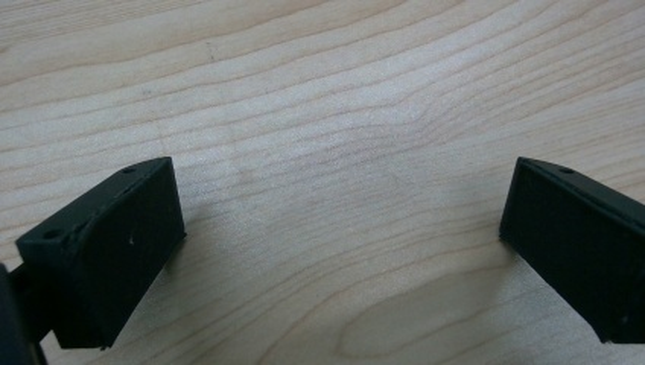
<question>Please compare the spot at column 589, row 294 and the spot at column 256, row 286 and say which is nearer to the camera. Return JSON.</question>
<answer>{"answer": "spot at column 589, row 294"}</answer>
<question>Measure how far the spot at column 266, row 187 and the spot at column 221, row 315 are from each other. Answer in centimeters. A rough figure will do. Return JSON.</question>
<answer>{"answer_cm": 4}</answer>
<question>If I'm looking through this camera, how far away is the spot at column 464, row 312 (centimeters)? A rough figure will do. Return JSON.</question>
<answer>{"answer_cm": 9}</answer>
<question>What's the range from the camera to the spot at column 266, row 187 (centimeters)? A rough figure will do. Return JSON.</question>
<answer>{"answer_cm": 10}</answer>
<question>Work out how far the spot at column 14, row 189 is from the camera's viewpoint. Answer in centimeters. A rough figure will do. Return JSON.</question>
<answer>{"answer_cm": 10}</answer>
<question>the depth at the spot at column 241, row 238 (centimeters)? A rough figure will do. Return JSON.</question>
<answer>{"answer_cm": 10}</answer>
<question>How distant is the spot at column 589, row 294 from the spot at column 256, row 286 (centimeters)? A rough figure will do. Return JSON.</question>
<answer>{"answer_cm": 7}</answer>
